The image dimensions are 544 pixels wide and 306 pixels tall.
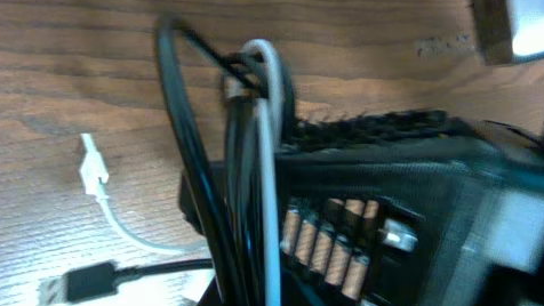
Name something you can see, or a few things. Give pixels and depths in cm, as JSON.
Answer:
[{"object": "flat black plug", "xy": [77, 286], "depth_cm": 21.9}, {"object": "small white plug", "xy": [94, 170], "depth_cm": 22.1}]

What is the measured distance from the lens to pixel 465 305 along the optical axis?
0.245ft

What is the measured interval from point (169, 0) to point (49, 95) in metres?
0.095

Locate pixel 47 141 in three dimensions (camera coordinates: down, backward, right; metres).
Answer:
(-0.007, -0.209, -0.130)

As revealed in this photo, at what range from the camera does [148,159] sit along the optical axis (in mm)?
236

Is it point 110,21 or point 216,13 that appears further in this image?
point 216,13

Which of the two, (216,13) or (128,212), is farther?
(216,13)

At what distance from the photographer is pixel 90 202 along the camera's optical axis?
0.724ft

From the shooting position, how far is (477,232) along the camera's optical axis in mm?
72

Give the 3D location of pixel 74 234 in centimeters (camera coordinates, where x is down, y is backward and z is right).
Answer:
(4.9, -21.7, -11.9)

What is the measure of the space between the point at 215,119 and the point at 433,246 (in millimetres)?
197

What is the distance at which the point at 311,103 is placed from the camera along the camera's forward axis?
291 mm

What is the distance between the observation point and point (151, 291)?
0.786 feet

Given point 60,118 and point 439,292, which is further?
point 60,118

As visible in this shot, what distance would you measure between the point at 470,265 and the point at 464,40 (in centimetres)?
35.6

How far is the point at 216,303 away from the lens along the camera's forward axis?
0.242ft

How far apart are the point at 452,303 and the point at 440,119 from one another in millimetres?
70

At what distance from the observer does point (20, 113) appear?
0.664ft
